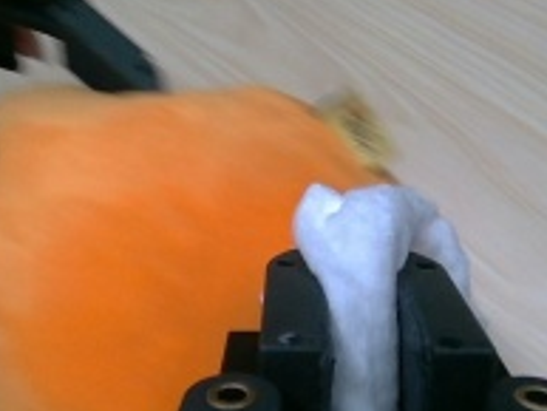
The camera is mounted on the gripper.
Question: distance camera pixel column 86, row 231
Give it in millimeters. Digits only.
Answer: 123

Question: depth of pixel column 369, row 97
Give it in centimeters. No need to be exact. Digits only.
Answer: 27

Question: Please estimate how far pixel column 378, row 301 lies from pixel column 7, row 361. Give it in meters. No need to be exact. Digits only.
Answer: 0.08

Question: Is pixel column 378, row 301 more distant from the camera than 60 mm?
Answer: yes

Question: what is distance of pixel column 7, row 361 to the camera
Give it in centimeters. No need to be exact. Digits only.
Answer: 12

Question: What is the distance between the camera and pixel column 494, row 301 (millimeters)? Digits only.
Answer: 193

